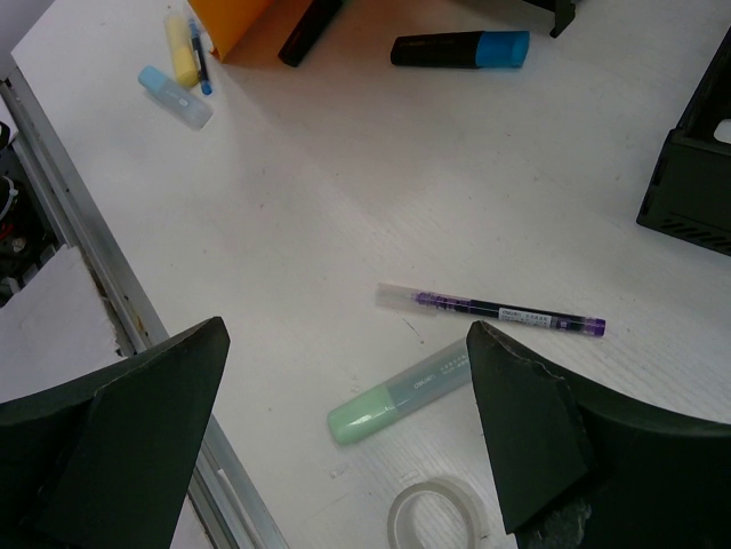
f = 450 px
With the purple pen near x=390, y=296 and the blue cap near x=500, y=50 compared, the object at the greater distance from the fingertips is the blue cap.
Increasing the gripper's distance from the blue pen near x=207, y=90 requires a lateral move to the right.
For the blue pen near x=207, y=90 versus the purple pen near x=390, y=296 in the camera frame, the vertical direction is up.
